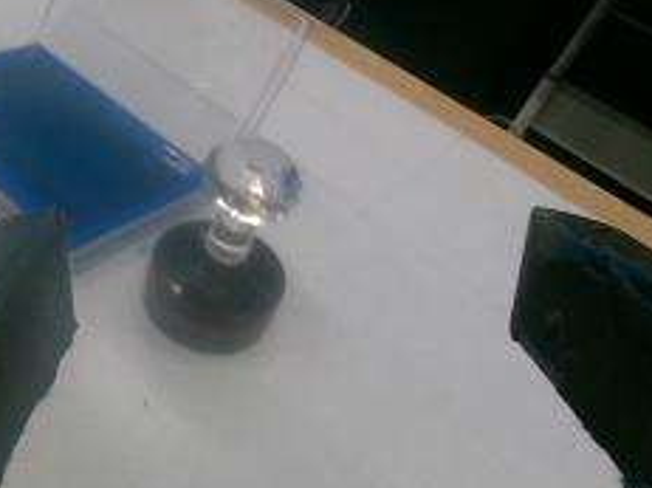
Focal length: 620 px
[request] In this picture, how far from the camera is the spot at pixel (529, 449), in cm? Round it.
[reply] 26 centimetres
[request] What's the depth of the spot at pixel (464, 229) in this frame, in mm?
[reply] 360 millimetres
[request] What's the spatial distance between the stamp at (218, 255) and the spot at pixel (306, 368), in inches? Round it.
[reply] 2 inches
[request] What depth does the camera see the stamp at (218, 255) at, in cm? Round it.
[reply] 22 centimetres
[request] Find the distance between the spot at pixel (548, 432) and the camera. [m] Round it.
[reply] 0.27 metres
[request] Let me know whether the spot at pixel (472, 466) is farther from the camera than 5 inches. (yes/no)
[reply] Yes
